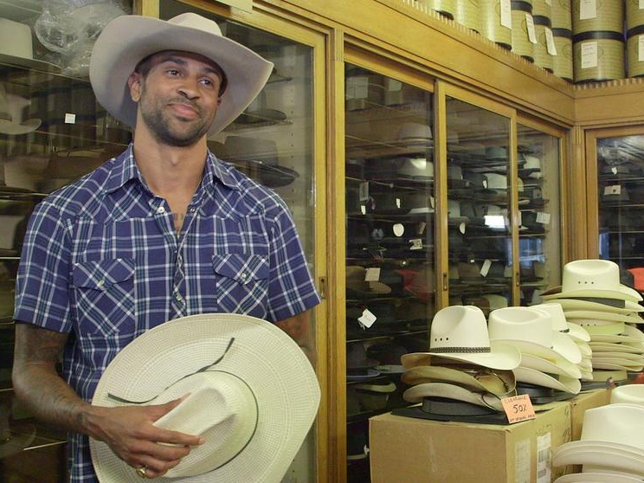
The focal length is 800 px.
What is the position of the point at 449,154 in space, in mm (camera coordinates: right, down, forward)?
(733, -500, 4595)

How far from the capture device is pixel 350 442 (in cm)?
376

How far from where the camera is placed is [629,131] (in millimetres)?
6175

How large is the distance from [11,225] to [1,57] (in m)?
0.50

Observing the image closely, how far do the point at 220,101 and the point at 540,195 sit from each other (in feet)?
14.1

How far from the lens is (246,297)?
1.92 metres

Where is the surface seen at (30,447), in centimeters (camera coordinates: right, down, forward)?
(-88, 62, 247)

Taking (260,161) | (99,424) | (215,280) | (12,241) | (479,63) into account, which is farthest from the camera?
(479,63)

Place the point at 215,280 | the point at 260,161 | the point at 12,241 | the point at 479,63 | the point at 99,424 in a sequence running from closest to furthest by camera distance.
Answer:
the point at 99,424, the point at 215,280, the point at 12,241, the point at 260,161, the point at 479,63

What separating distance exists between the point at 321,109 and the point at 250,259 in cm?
164

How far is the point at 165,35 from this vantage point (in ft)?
6.13

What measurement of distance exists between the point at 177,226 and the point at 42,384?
18.3 inches

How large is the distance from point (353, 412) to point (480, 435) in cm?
145

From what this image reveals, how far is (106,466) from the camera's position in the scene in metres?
1.68

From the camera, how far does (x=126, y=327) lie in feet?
5.92

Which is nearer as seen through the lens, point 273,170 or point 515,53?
point 273,170

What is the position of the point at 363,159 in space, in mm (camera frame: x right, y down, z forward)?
(206, -401, 3933)

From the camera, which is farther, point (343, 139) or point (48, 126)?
point (343, 139)

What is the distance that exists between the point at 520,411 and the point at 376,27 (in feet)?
6.60

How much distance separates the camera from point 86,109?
2.60 meters

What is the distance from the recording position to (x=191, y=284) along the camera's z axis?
1.85m

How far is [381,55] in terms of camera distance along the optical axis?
12.7 feet

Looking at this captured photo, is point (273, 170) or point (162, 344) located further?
point (273, 170)
